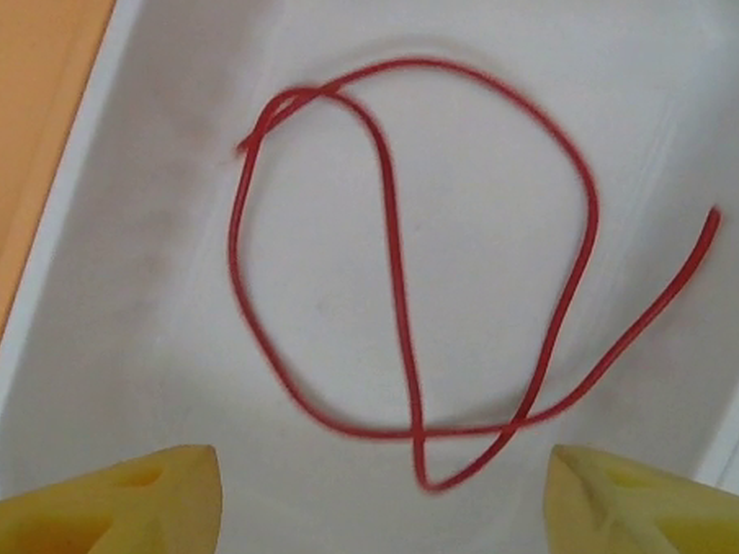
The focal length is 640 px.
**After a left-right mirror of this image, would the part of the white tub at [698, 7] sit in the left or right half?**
Left

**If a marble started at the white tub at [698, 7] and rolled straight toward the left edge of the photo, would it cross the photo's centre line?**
Yes

